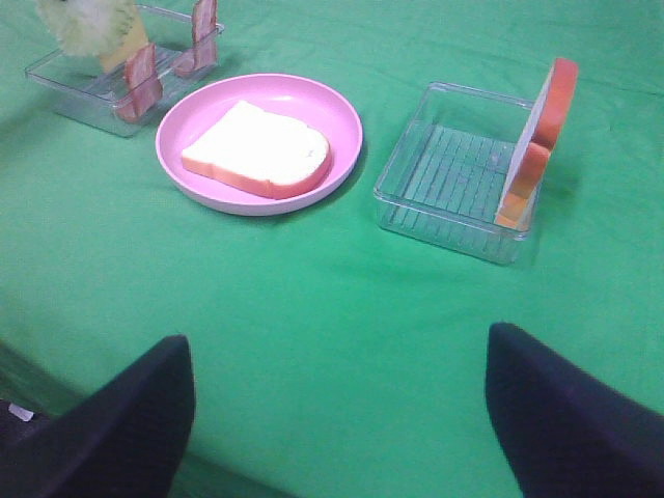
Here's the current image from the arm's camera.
What is the depth separation between the surface at (469, 275) and the surface at (55, 147), the farther of the two in cm? A rough figure will do. Answer in JSON.
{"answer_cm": 11}

What is the depth separation between the surface at (256, 392) and the surface at (234, 168), the farther of the two in cm? A rough figure will do. Answer in JSON.
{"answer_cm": 12}

What is the depth separation between the surface at (176, 308) and the surface at (22, 120), the farther of the two in cm? A rough figure will do. Answer in JSON.
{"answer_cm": 16}

